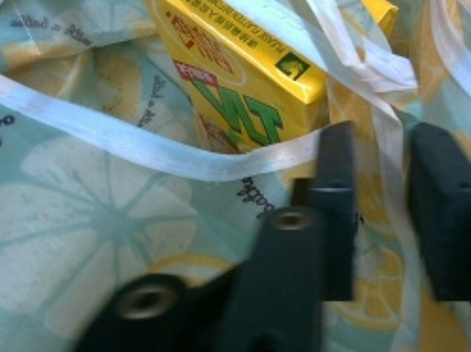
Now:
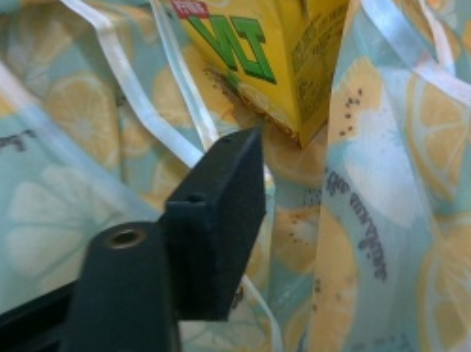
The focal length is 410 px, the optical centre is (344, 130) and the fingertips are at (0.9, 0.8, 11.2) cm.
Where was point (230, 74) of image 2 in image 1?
[232, 133]
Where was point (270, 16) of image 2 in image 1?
[296, 115]
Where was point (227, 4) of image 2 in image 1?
[242, 85]
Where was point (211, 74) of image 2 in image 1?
[208, 125]
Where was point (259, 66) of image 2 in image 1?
[268, 141]
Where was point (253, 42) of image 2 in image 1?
[267, 122]
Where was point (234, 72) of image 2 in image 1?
[237, 133]
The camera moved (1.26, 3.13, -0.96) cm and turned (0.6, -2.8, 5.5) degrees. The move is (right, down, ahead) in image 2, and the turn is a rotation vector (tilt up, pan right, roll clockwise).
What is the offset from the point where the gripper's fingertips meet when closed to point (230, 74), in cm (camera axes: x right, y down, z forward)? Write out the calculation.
In image 1: (232, 133)
Lens distortion: small
With the camera's turn undone = (232, 133) rotated by (-0.6, 2.8, -5.5) degrees = (254, 147)
Disparity in y = 147 − 74 = 73 px
Pixels from centre = 147 − 130 = 17 px
Depth = (focal length × move down − pixels from centre × move ahead) / disparity = (410 × 3.13 − 17 × (-0.96)) / 73 = (1283.3 − (-16.32)) / 73 = 1299.62 / 73 = 17.8 cm
Right of the camera = (x − centre x) × depth / focal length = (230 − 344) × 17.8 / 410 = -4.9 cm
Down from the camera = (y − centre y) × depth / focal length = (74 − 130) × 17.8 / 410 = -2.4 cm
From the fingertips = (right, down, depth) − fingertips = (-4.9, -2.4, 17.8) − (0.9, 0.8, 11.2) = (-5.8, -3.2, 6.6) cm
Between the fingers? no
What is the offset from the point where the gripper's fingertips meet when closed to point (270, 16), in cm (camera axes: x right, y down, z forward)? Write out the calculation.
In image 1: (296, 115)
Lens distortion: small
With the camera's turn undone = (296, 115) rotated by (-0.6, 2.8, -5.5) degrees = (315, 123)
Disparity in y = 123 − 16 = 107 px
Pixels from centre = 123 − 130 = -7 px
Depth = (focal length × move down − pixels from centre × move ahead) / disparity = (410 × 3.13 − (-7) × (-0.96)) / 107 = (1283.3 − 6.72) / 107 = 1276.58 / 107 = 11.9 cm
Right of the camera = (x − centre x) × depth / focal length = (270 − 344) × 11.9 / 410 = -2.1 cm
Down from the camera = (y − centre y) × depth / focal length = (16 − 130) × 11.9 / 410 = -3.3 cm
From the fingertips = (right, down, depth) − fingertips = (-2.1, -3.3, 11.9) − (0.9, 0.8, 11.2) = (-3.0, -4.1, 0.7) cm
Between the fingers? no
